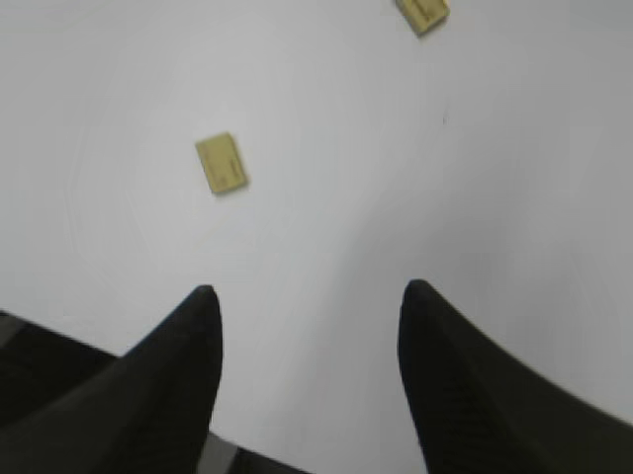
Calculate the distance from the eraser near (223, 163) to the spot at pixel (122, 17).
10.5 cm
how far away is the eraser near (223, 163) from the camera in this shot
27.9 cm
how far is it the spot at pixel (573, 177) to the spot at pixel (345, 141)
14.0 cm
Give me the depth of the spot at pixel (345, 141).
29.2 cm
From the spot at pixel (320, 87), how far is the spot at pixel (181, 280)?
14.3 cm
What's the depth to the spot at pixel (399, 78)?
29.2 cm
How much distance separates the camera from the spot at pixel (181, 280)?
29.2 cm
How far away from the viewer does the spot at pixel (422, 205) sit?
29.5 cm
